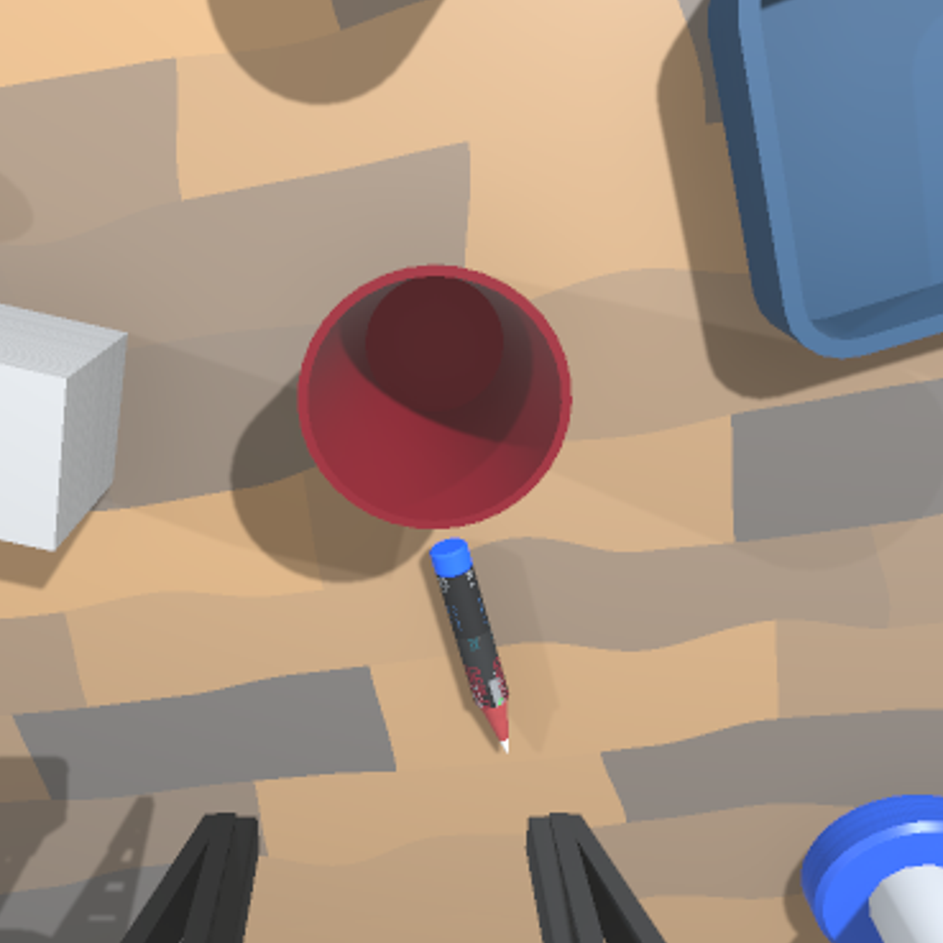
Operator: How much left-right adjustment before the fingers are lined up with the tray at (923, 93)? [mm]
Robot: About 171 mm to the right.
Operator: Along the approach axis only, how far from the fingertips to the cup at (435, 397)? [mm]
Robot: Something like 256 mm.
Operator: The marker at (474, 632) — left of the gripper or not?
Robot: No.
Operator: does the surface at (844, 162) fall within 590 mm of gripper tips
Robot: Yes.
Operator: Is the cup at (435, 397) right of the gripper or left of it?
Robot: Right, judging by the image.
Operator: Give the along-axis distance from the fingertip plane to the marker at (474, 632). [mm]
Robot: 244 mm more.
